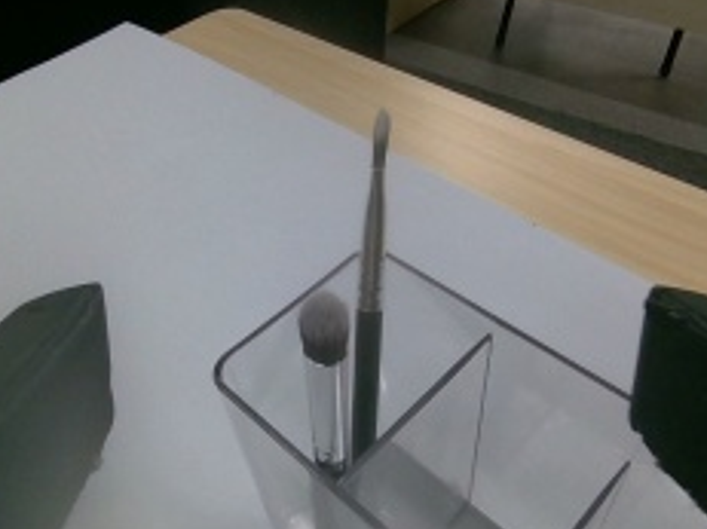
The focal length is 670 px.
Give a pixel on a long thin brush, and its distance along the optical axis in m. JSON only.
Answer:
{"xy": [368, 279], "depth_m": 0.183}

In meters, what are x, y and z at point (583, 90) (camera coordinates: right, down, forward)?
(0.543, -0.415, 1.624)

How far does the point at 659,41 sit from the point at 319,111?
5.179 feet

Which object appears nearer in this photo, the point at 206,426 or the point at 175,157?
the point at 206,426

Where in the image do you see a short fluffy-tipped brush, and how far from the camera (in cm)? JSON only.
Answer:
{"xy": [322, 371], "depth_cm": 11.3}

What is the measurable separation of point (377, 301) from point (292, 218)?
0.178 metres

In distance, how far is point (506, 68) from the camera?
1.720 metres

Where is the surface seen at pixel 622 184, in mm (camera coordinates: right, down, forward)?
(152, -45, 388)

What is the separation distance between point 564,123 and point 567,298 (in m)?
1.324

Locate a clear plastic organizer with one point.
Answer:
(457, 521)

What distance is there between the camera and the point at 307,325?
104 mm

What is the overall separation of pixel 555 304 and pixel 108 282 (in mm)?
215

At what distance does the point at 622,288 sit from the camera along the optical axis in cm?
30.3

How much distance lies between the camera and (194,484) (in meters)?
0.249

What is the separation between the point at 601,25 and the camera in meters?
1.830

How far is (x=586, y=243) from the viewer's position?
1.168 feet

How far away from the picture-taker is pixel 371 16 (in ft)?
4.311

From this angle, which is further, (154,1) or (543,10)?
(543,10)

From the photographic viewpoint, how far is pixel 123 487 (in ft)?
0.816

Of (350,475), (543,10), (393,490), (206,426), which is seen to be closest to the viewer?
(350,475)
